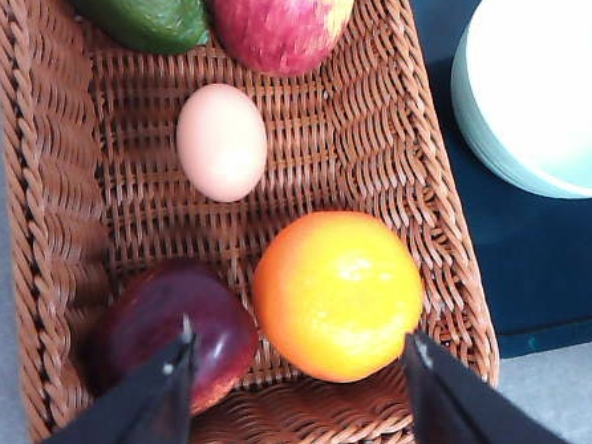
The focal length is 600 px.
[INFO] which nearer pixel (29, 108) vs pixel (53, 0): Pixel (29, 108).
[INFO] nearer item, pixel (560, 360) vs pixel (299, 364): Pixel (299, 364).
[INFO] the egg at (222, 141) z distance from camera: 28.0 cm.
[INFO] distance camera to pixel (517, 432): 8.7 cm.
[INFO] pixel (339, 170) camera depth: 33.8 cm.
